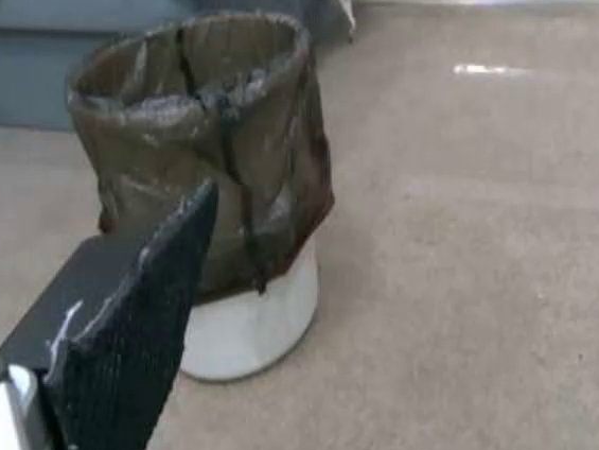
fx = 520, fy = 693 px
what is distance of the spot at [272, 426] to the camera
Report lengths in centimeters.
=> 51.4
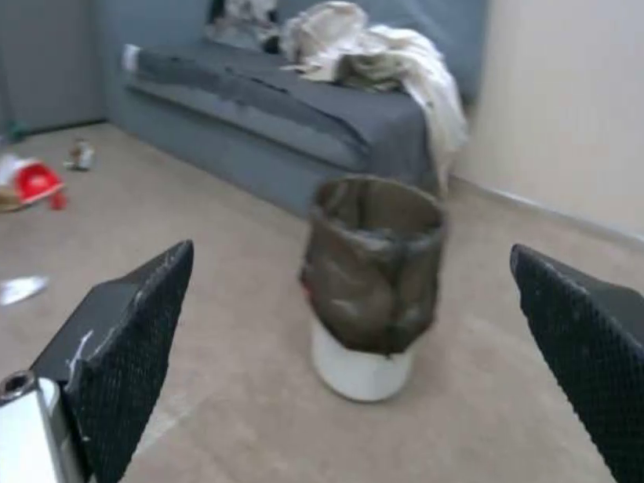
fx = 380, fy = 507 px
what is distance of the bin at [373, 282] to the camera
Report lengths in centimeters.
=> 57.6
